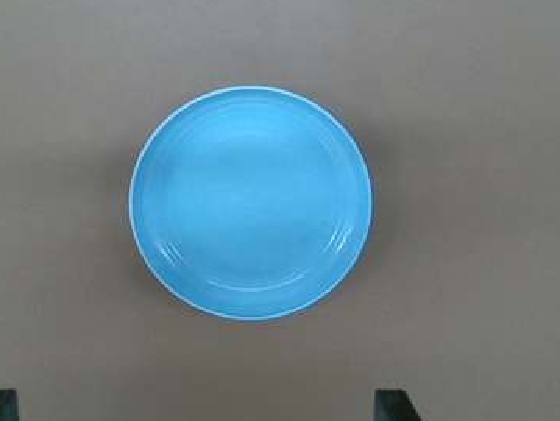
[request] Where along the depth axis is the spot at pixel (281, 133), counting from the camera? Reply in plain English.
[reply] That's 0.497 m.
[request] How far away does the spot at pixel (450, 95) sit from the point where this was shot? Reply in plain English.
[reply] Maybe 0.503 m.
[request] What's the z-distance of the spot at pixel (241, 206) from the camera? Reply in plain English.
[reply] Depth: 0.513 m.
[request] Quick sanity check: the spot at pixel (478, 36) more than 0.66 m out from the camera?
[reply] no
[request] Could you estimate how far the spot at pixel (38, 153) is from the camera? Reply in plain English.
[reply] 0.493 m, roughly.
